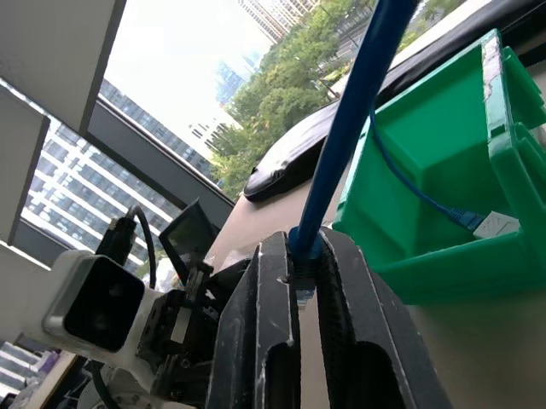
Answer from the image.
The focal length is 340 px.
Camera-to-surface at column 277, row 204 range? 62.0 cm
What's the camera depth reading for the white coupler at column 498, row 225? 19.1 cm
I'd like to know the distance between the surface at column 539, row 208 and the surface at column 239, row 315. 15.9 cm
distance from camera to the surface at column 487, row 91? 20.3 cm
